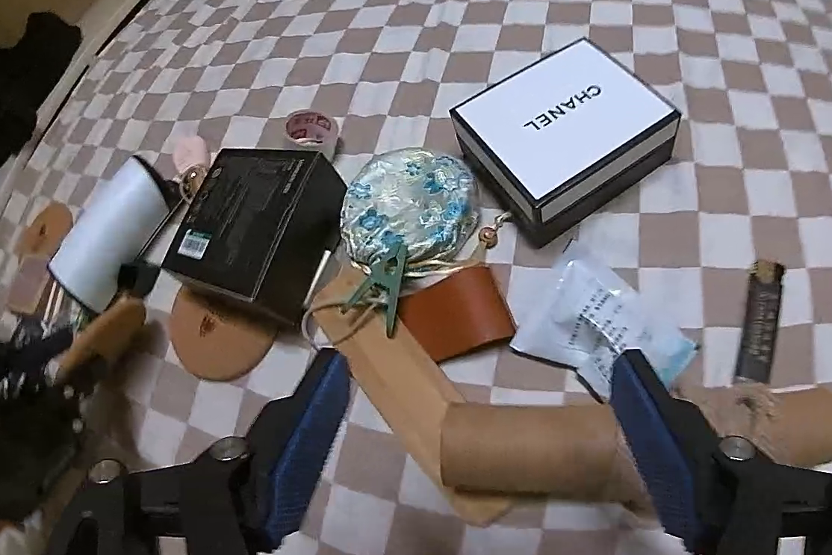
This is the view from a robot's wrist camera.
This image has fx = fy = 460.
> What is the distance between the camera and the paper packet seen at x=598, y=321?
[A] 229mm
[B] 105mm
[A] 229mm
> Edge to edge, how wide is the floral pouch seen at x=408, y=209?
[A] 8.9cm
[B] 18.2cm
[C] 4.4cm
[A] 8.9cm
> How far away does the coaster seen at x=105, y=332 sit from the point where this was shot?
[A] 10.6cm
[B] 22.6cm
[B] 22.6cm
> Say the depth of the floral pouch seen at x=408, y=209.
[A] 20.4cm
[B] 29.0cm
[B] 29.0cm
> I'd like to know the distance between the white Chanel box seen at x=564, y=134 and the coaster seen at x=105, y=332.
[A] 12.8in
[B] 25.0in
[A] 12.8in
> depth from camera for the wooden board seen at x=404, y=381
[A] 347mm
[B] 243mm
[B] 243mm
